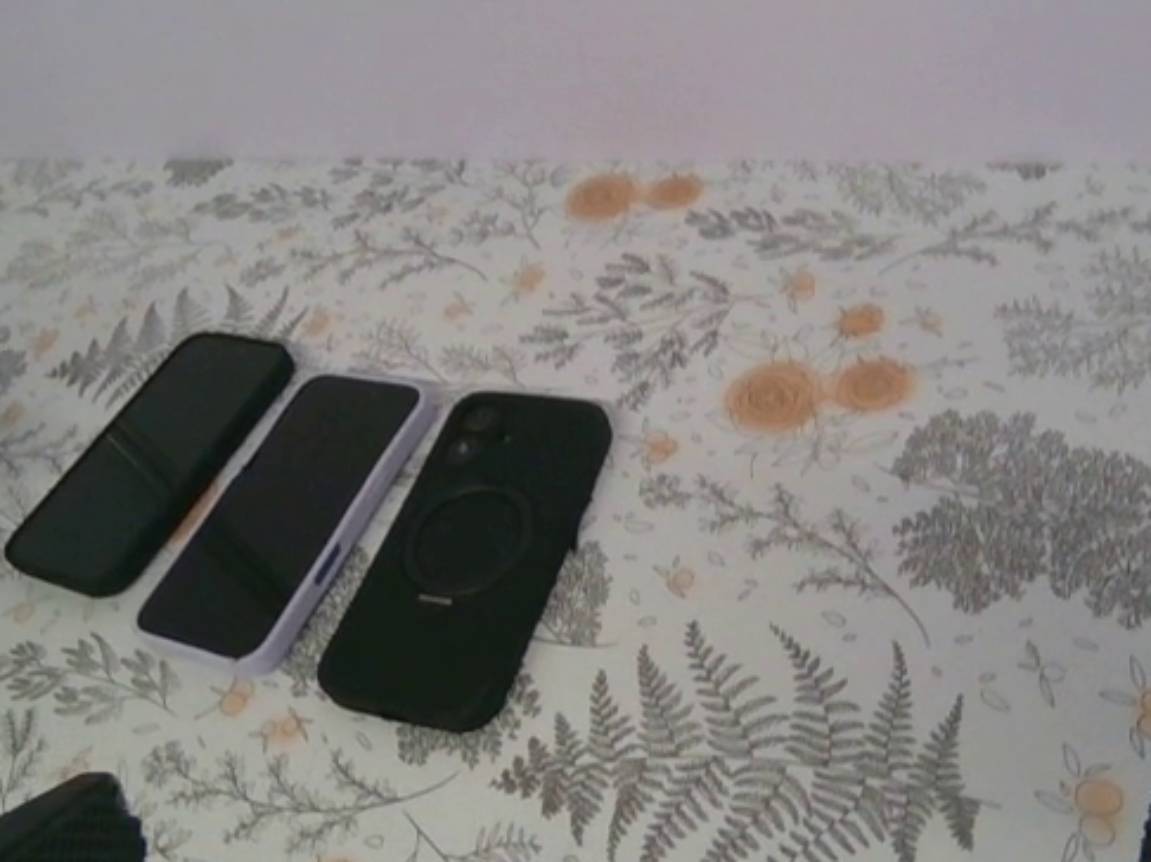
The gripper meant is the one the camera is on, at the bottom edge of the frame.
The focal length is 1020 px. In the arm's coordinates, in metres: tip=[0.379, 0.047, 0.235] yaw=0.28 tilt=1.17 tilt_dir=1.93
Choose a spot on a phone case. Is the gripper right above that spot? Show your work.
Phone case: pixel (420, 666)
Where the gripper would land: below the picture
Gap right in the picture ≈ -0.131 m
Gap up in the picture ≈ 0.156 m
Picture right, in the arm's axes = (cos(yaw), sin(yaw)) = (cos(0.28), sin(0.28)) = (0.961, 0.276)
Picture up, in the arm's axes = (-sin(yaw), cos(yaw)) = (-0.276, 0.961)
Move = gap right × picture right + gap up × picture up = -0.131 × (0.961, 0.276) + 0.156 × (-0.276, 0.961) = (-0.169, 0.114) m
New position = tip + move = (0.379, 0.047) + (-0.169, 0.114) = (0.210, 0.161) m
Distance to move = √((-0.169)² + 0.114²) = 0.204 m
Lined up (within 0.02 m)? 0.204 ≥ 0.02, so no
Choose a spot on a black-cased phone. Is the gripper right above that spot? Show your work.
Black-cased phone: pixel (91, 536)
Where the gripper would land: below the picture
Gap right in the picture ≈ -0.302 m
Gap up in the picture ≈ 0.240 m
Picture right, in the arm's axes = (cos(yaw), sin(yaw)) = (cos(0.28), sin(0.28)) = (0.961, 0.276)
Picture up, in the arm's axes = (-sin(yaw), cos(yaw)) = (-0.276, 0.961)
Move = gap right × picture right + gap up × picture up = -0.302 × (0.961, 0.276) + 0.240 × (-0.276, 0.961) = (-0.356, 0.147) m
New position = tip + move = (0.379, 0.047) + (-0.356, 0.147) = (0.023, 0.194) m
Distance to move = √((-0.356)² + 0.147²) = 0.385 m
Lined up (within 0.02 m)? 0.385 ≥ 0.02, so no
